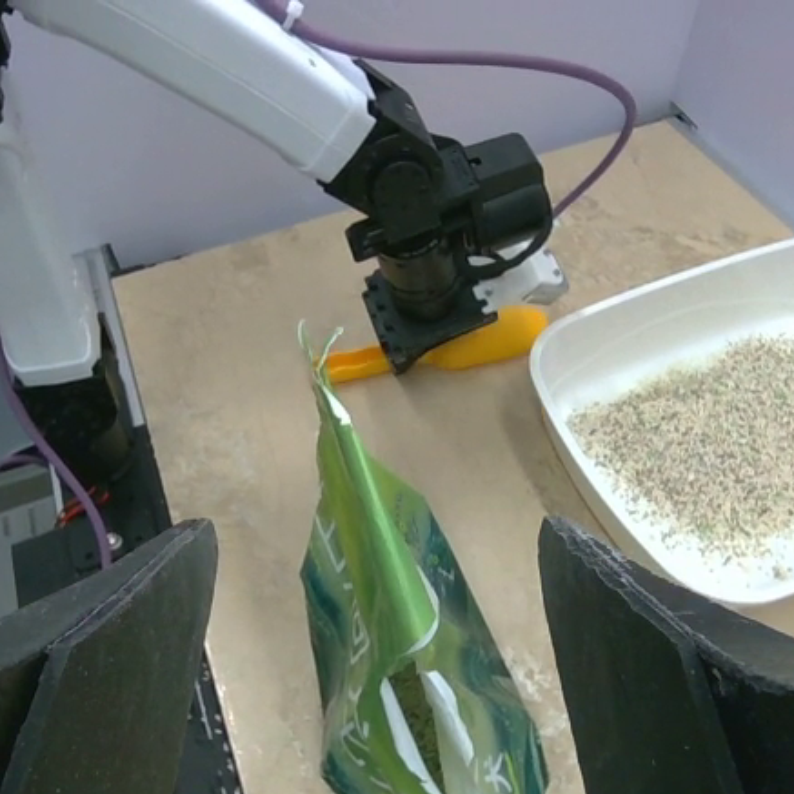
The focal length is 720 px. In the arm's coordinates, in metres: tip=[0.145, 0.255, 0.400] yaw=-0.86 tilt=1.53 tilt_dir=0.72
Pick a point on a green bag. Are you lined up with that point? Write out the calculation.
Green bag: pixel (433, 753)
Going straight down, the gripper lands at: (400, 743)
Offset right in the picture ≈ 0.012 m
Offset up in the picture ≈ -0.001 m
Picture right, in the arm's axes = (cos(yaw), sin(yaw)) = (cos(-0.86), sin(-0.86)) = (0.652, -0.758)
Picture up, in the arm's axes = (-sin(yaw), cos(yaw)) = (0.758, 0.652)
Move = offset right × picture right + offset up × picture up = 0.012 × (0.652, -0.758) + (-0.001) × (0.758, 0.652) = (0.007, -0.010) m
Goal = tip + move = (0.145, 0.255) + (0.007, -0.010) = (0.152, 0.245) m
Length of the move = √(0.007² + (-0.010)²) = 0.012 m
Lined up (within 0.02 m)? 0.012 < 0.02, so yes
